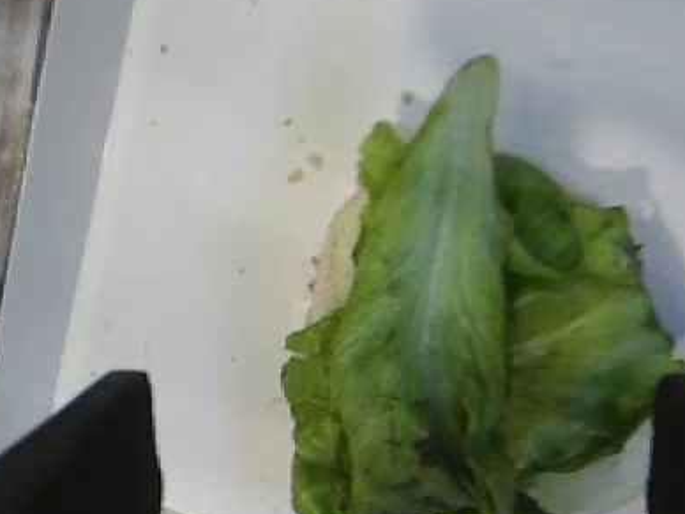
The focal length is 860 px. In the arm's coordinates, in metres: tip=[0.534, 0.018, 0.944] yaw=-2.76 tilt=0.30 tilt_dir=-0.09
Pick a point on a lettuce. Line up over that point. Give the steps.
Lettuce: pixel (472, 336)
Spot straight below the gripper: (497, 263)
Gap right in the image ≈ -0.004 m
Gap up in the image ≈ -0.017 m
Image right, in the arm's axes = (cos(yaw), sin(yaw)) = (cos(-2.76), sin(-2.76)) = (-0.928, -0.372)
Image up, in the arm's axes = (-sin(yaw), cos(yaw)) = (0.372, -0.928)
Move = gap right · image right + gap up · image up = -0.004 · (-0.928, -0.372) + (-0.017) · (0.372, -0.928) = (-0.003, 0.017) m
New position = tip + move = (0.534, 0.018) + (-0.003, 0.017) = (0.531, 0.035) m
Distance to move = √((-0.003)² + 0.017²) = 0.017 m
Lined up before the move (within 0.02 m)? 0.017 < 0.02, so yes
